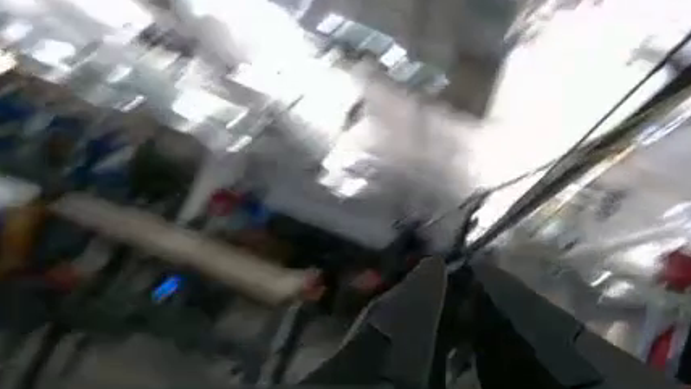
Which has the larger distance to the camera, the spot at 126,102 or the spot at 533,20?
spot at 126,102
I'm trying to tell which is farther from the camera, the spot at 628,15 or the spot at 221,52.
spot at 221,52
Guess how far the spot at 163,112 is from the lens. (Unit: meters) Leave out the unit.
3.67
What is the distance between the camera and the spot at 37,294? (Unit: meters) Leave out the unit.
1.58
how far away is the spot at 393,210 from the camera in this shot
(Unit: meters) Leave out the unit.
3.86
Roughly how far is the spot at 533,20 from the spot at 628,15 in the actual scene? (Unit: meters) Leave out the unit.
0.35
